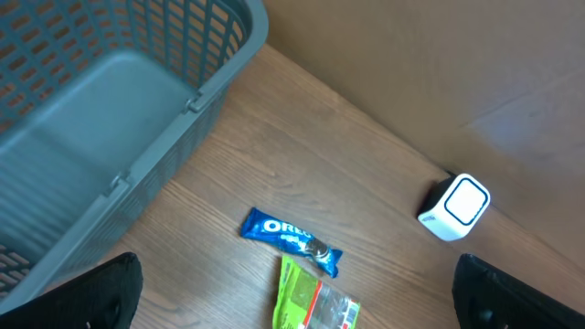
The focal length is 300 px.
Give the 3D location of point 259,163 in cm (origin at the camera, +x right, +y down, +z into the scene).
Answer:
(-6.9, -0.6, 58.5)

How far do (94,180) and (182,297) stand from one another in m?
0.239

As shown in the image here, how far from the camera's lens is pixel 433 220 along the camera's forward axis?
2.034 feet

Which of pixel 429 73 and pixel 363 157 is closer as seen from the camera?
pixel 429 73

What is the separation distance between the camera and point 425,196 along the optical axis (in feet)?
2.227

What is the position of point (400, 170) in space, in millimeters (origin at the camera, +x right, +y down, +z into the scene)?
(244, 10, 682)

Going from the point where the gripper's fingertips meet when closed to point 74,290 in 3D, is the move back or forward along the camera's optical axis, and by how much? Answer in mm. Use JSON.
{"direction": "back", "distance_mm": 26}

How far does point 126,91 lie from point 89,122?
0.084 meters

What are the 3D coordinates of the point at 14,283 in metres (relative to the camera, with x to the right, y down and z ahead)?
(-0.310, 0.130, 0.326)

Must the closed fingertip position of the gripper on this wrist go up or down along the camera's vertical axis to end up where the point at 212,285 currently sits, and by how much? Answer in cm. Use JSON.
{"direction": "down", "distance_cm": 16.6}

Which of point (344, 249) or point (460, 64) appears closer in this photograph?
point (460, 64)

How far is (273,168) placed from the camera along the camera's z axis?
0.590 m

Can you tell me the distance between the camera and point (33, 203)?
45.0 cm

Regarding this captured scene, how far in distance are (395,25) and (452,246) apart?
18.99 inches

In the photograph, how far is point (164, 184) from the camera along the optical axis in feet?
1.577

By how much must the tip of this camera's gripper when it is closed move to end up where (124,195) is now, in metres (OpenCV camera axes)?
(-0.147, -0.009, 0.162)

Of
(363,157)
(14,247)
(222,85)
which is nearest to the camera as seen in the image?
(222,85)

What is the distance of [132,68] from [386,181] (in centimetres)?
56.2

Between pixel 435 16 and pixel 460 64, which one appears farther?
pixel 460 64

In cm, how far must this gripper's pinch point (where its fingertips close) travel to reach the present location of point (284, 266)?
44.1

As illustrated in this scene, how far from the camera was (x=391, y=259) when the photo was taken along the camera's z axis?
60.6 cm

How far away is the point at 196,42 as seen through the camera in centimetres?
43.5

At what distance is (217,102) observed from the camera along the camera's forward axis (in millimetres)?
392

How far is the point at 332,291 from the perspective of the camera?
531 millimetres

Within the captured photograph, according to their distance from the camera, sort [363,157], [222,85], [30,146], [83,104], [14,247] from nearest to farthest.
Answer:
[222,85] < [14,247] < [30,146] < [83,104] < [363,157]

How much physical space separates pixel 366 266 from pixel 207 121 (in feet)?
1.339

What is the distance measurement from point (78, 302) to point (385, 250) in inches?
23.79
